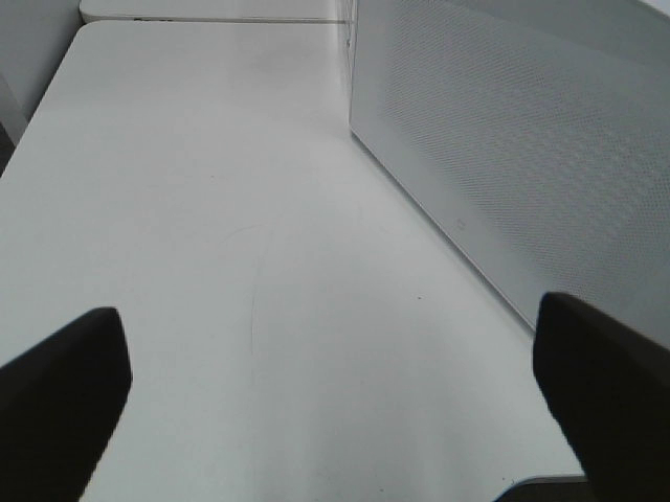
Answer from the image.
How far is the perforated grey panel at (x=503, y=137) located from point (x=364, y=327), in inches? 6.6 in.
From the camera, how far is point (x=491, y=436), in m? 0.337 m.
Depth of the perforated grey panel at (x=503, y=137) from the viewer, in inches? 13.6 in.
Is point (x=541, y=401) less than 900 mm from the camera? Yep.
